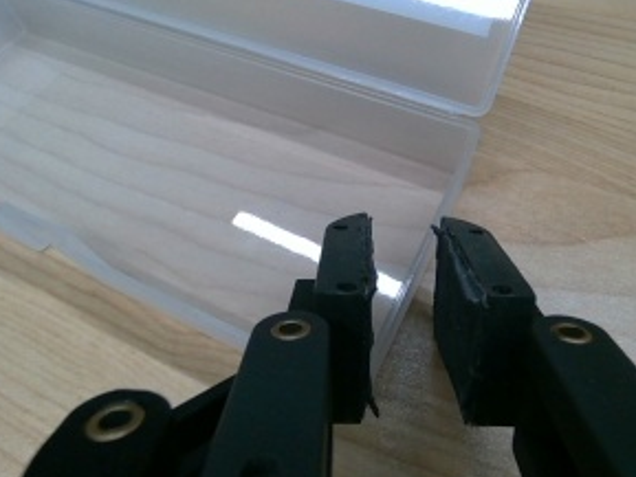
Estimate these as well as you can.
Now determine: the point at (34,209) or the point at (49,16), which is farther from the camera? the point at (49,16)
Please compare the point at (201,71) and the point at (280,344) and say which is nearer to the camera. the point at (280,344)
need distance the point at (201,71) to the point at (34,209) approx. 0.064 metres
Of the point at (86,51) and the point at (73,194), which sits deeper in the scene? the point at (86,51)
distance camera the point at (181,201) approx. 0.137 metres
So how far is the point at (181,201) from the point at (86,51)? approx. 0.080 metres
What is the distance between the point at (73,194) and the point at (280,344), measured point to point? approx. 0.103 metres
